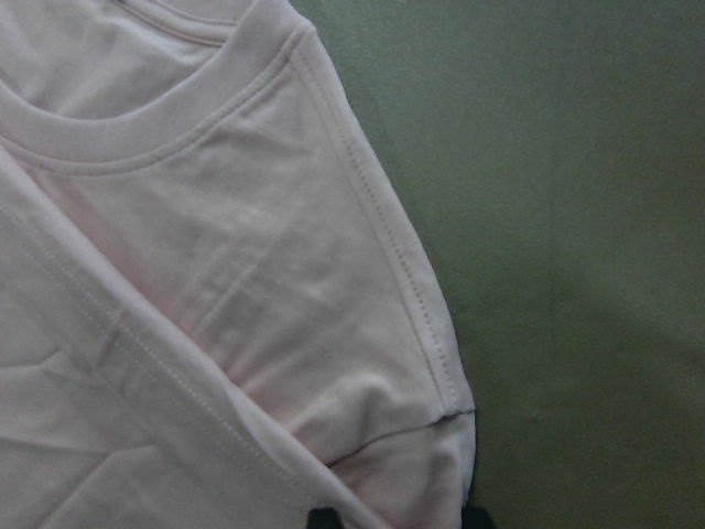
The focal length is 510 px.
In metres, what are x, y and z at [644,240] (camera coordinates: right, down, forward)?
(0.083, -0.006, 0.146)

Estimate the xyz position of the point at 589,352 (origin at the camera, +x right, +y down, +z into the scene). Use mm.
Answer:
(67, 25, 145)

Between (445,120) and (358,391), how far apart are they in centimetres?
8.9

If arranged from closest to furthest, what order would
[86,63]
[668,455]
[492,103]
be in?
[668,455] → [492,103] → [86,63]

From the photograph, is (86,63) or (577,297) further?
(86,63)

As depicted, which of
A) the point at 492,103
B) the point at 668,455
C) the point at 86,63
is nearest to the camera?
the point at 668,455

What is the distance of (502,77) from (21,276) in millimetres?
179

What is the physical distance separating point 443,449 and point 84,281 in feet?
0.432

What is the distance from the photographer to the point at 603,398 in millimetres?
143

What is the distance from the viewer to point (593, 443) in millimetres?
143

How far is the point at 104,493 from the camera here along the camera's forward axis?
0.167 m

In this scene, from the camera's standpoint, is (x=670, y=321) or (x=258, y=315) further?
(x=258, y=315)

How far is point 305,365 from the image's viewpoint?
0.528 feet

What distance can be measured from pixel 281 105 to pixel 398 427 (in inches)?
4.38

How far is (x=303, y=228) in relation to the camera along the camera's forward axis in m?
0.166

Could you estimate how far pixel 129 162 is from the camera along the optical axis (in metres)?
0.181

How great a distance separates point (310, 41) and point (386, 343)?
104mm

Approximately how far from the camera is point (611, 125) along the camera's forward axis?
15.2 cm

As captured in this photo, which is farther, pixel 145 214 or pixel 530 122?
pixel 145 214

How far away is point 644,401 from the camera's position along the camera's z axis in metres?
0.141

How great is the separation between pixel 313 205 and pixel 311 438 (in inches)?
2.89

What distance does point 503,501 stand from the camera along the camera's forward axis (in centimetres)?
14.5

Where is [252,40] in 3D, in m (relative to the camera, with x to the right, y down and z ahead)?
(-0.035, -0.077, 0.177)
